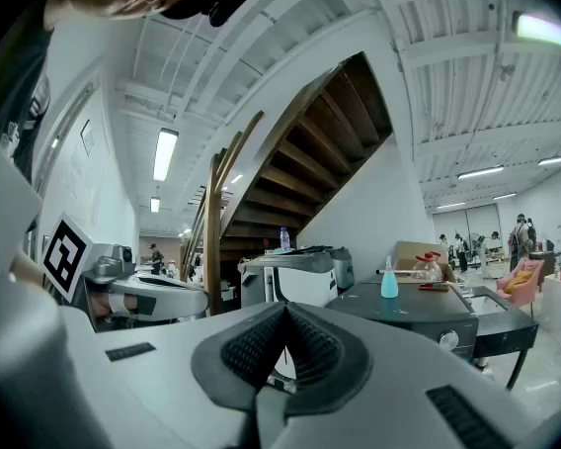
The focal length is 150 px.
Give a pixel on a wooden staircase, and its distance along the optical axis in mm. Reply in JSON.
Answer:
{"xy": [300, 145], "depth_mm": 1385}

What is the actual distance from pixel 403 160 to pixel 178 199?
4618mm

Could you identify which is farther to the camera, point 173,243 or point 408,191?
point 173,243

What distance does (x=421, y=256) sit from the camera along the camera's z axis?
1.217 m

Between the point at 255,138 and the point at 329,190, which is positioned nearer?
the point at 255,138

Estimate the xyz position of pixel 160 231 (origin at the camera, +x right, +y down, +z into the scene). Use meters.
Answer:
(-4.433, 0.250, 4.718)

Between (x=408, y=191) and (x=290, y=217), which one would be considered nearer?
(x=408, y=191)

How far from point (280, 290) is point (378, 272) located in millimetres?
752

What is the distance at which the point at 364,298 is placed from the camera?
0.634m

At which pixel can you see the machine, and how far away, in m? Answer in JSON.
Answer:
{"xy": [419, 309], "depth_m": 0.388}

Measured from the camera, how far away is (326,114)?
1.130 meters

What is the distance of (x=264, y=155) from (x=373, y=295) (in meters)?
1.277

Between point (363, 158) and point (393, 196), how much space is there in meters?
0.650

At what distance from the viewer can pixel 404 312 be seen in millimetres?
406

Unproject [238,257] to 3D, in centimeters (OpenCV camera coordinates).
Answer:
(-63.1, 49.3, 216.7)

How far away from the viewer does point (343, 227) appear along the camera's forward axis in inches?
77.63

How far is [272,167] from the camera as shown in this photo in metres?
1.414

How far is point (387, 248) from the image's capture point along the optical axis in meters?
1.570

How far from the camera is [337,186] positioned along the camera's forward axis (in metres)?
1.984
